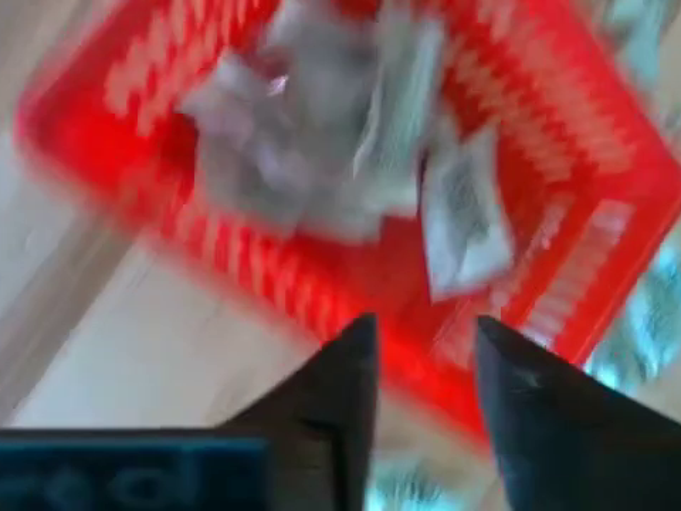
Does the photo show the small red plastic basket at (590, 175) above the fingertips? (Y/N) Y
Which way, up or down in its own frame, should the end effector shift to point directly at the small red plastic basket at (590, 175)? up
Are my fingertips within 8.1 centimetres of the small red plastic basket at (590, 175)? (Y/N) N
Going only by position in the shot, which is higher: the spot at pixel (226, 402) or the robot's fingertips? the robot's fingertips
